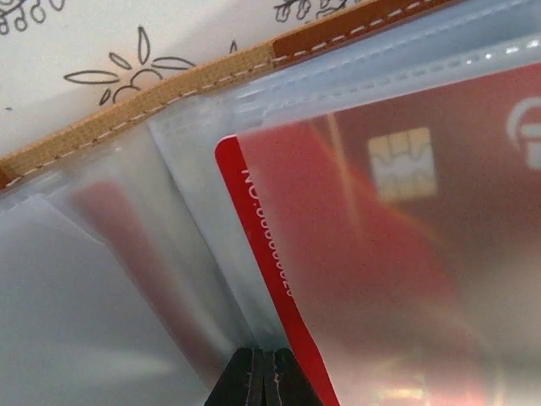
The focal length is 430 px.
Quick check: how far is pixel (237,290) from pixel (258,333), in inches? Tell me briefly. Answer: About 0.5 inches apart.
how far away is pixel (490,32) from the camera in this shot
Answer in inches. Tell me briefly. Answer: The camera is 2.6 inches from pixel (490,32).
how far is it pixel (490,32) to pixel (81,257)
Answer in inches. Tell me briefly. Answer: Straight line: 2.9 inches.
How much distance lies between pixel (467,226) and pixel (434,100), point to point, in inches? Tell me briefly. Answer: Estimated: 0.8 inches.
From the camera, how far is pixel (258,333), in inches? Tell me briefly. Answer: Estimated at 3.5 inches.
